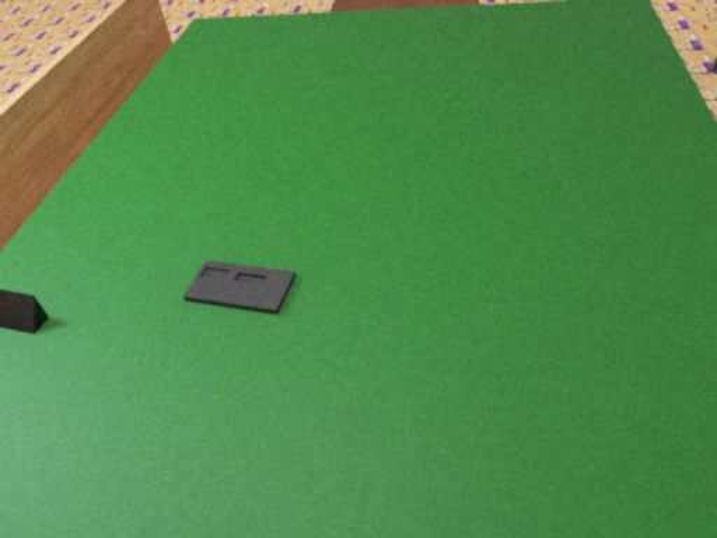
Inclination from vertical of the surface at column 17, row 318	35°
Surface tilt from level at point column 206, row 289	0°
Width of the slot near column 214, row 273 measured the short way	19 millimeters
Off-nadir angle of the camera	46°
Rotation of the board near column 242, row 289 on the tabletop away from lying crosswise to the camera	16°
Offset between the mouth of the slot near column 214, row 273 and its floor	4 millimeters
